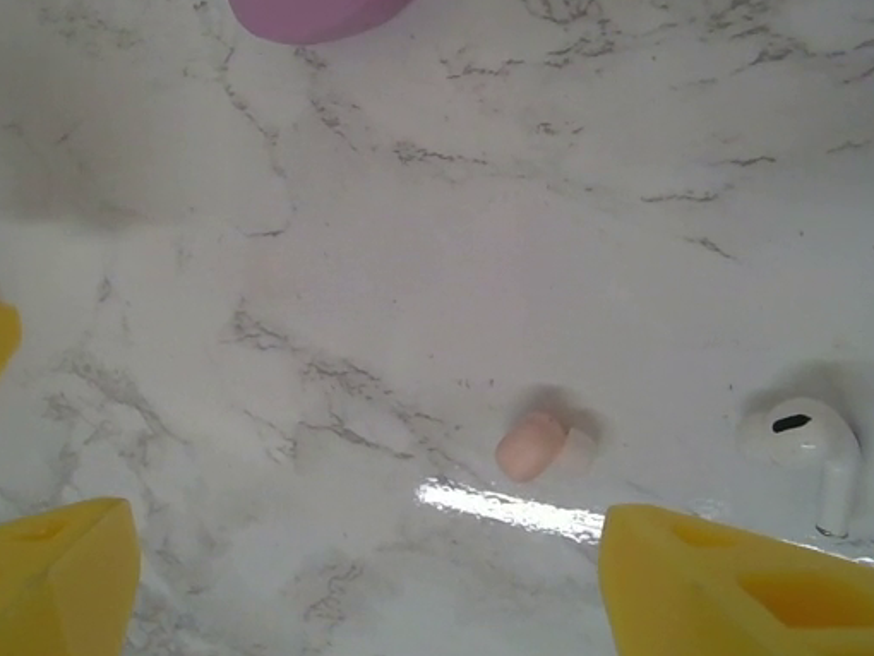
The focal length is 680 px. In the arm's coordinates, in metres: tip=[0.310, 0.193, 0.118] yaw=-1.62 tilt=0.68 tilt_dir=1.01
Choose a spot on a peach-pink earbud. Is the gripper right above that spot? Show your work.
Peach-pink earbud: at (537, 446)
Going straight down, the gripper lands at: (601, 360)
Error right in the picture ≈ -0.013 m
Error up in the picture ≈ -0.023 m
Picture right, in the arm's axes = (cos(yaw), sin(yaw)) = (cos(-1.62), sin(-1.62)) = (-0.049, -0.999)
Picture up, in the arm's axes = (-sin(yaw), cos(yaw)) = (0.999, -0.049)
Move = error right × picture right + error up × picture up = -0.013 × (-0.049, -0.999) + (-0.023) × (0.999, -0.049) = (-0.022, 0.014) m
New position = tip + move = (0.310, 0.193) + (-0.022, 0.014) = (0.288, 0.207) m
Length of the move = √((-0.022)² + 0.014²) = 0.026 m
Lined up (within 0.02 m)? 0.026 ≥ 0.02, so no
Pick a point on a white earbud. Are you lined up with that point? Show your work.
White earbud: at (809, 449)
Going straight down, the gripper lands at: (601, 360)
Error right in the picture ≈ 0.049 m
Error up in the picture ≈ -0.010 m
Picture right, in the arm's axes = (cos(yaw), sin(yaw)) = (cos(-1.62), sin(-1.62)) = (-0.049, -0.999)
Picture up, in the arm's axes = (-sin(yaw), cos(yaw)) = (0.999, -0.049)
Move = error right × picture right + error up × picture up = 0.049 × (-0.049, -0.999) + (-0.010) × (0.999, -0.049) = (-0.012, -0.048) m
New position = tip + move = (0.310, 0.193) + (-0.012, -0.048) = (0.298, 0.145) m
Length of the move = √((-0.012)² + (-0.048)²) = 0.049 m
Lined up (within 0.02 m)? 0.049 ≥ 0.02, so no
